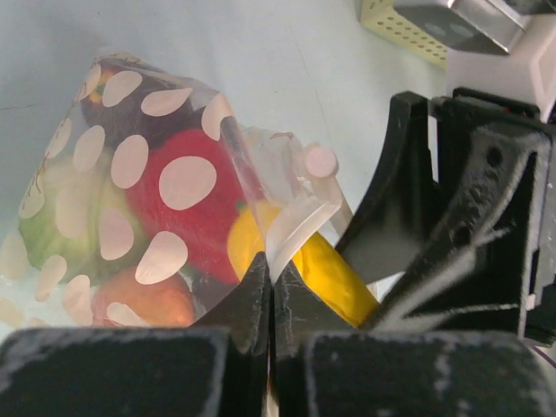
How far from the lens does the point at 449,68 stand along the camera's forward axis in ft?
0.575

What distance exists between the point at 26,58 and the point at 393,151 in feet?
0.918

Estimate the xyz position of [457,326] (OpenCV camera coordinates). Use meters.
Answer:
(0.082, 0.054, 0.175)

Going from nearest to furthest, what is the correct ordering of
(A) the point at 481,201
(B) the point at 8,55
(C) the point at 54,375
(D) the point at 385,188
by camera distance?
1. (C) the point at 54,375
2. (A) the point at 481,201
3. (D) the point at 385,188
4. (B) the point at 8,55

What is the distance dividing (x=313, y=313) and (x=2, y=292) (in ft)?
0.927

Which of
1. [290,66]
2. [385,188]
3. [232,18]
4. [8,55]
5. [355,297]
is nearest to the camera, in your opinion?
[355,297]

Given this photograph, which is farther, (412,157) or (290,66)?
(290,66)

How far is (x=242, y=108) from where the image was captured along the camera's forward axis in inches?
15.25

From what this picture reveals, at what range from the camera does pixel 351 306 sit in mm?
175

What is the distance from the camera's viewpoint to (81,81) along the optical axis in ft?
1.020

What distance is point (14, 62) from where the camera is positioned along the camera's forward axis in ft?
0.941

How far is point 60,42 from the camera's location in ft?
0.993

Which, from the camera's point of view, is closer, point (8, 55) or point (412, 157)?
point (412, 157)

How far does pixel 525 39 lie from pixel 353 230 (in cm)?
11.2

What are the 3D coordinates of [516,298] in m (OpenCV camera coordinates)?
(0.101, 0.038, 0.162)

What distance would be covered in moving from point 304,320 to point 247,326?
1.2 centimetres

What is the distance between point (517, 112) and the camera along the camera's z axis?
0.154 metres

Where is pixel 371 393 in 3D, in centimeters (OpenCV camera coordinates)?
(0.8, 1.5, 3.1)

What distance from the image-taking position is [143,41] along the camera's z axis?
1.102ft

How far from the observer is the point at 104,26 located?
0.319 metres

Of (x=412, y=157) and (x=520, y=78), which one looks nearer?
(x=520, y=78)

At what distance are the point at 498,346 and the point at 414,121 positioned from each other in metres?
0.172

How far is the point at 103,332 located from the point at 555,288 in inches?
21.96
